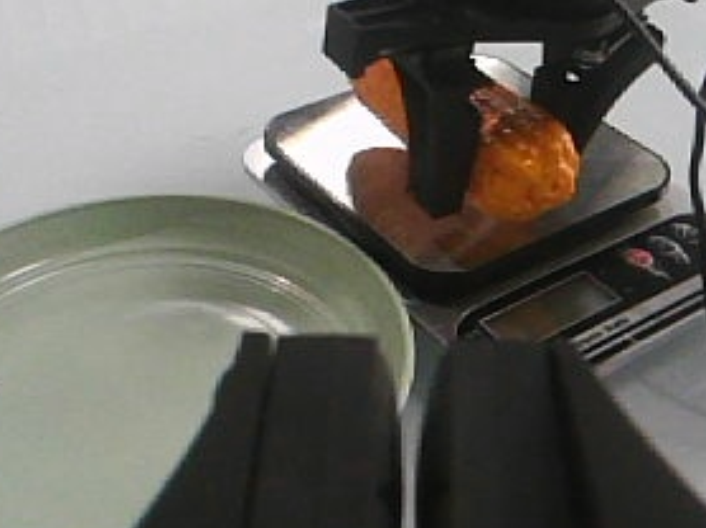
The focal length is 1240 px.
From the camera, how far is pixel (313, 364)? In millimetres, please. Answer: 107
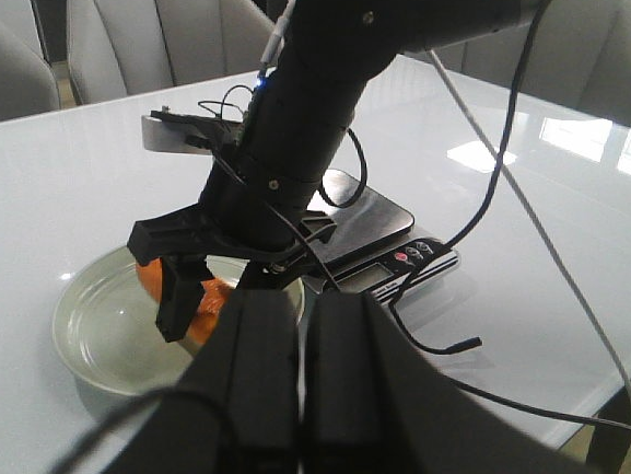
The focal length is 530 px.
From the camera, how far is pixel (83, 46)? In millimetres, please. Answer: 1019
